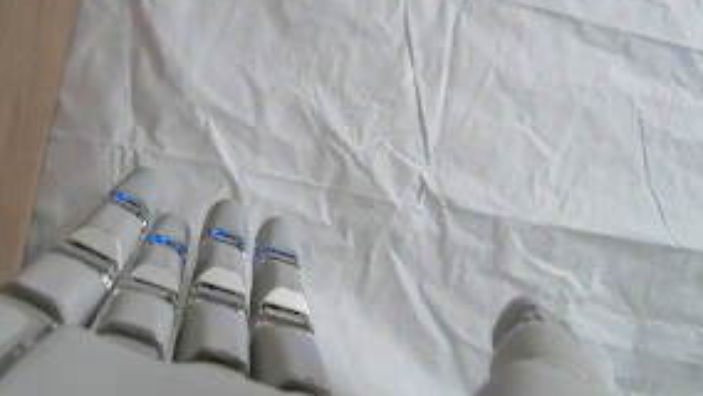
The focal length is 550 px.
Operator: Need the farther of the spot at pixel <587, 80> and the spot at pixel <251, 142> from the camera.
Robot: the spot at pixel <587, 80>
Operator: Distance of the spot at pixel <587, 80> relative to the spot at pixel <251, 142>?
Robot: 35.5 cm
Operator: What's the range from the camera to the spot at pixel <528, 157>?
Robot: 58.6 cm
Operator: How far into the scene is the spot at pixel <414, 374>, counting from the camera?
Robot: 56.3 cm
Operator: Estimate the distance from the camera to the spot at pixel <382, 332>.
Robot: 55.4 cm
Operator: what is distance of the spot at pixel <315, 53> to the camera
Robot: 53.3 cm
